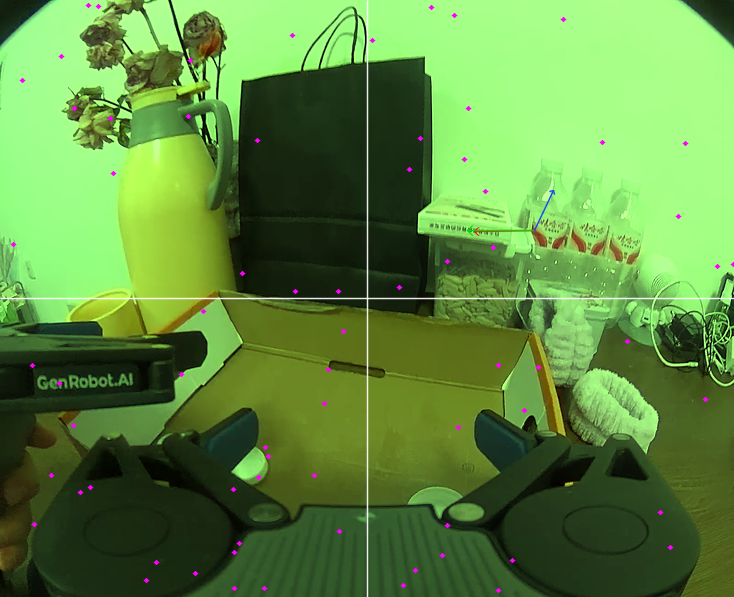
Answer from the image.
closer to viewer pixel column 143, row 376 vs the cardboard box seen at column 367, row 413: pixel column 143, row 376
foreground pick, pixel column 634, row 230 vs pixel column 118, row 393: pixel column 118, row 393
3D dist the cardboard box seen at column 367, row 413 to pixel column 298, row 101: 37.0 cm
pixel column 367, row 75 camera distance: 30.6 cm
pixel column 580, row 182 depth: 37.6 cm
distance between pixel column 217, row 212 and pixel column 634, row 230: 54.7 cm
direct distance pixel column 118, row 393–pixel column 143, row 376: 1.3 cm
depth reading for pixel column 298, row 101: 34.7 cm
